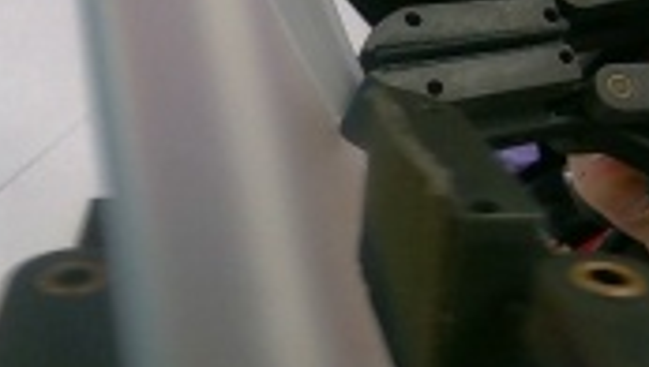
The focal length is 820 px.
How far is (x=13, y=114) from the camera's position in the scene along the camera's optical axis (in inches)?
10.72

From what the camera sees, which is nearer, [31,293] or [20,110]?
[31,293]

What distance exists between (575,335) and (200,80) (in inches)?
1.73

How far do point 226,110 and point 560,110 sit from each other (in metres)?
0.09

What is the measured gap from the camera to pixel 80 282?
0.08 meters

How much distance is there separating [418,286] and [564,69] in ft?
0.27

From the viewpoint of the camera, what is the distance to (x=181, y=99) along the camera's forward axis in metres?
0.08

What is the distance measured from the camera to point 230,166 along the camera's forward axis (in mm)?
83

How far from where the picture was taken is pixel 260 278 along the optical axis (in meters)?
0.08

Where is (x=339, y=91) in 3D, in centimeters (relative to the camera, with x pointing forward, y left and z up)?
(14.6, -0.2, 1.6)

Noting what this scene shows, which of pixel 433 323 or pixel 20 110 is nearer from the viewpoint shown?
pixel 433 323

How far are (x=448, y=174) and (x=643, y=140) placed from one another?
0.277 ft

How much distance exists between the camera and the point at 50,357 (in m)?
0.07

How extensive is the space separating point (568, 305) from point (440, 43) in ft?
0.27

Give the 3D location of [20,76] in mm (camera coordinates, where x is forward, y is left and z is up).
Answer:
(282, 108, 38)

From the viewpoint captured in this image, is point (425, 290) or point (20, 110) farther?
point (20, 110)

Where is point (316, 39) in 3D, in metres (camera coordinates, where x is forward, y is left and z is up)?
(0.141, 0.002, 0.024)

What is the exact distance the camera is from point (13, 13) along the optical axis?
0.968ft

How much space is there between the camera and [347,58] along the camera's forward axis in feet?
0.49

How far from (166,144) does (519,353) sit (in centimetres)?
4.1

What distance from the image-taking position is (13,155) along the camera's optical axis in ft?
0.86
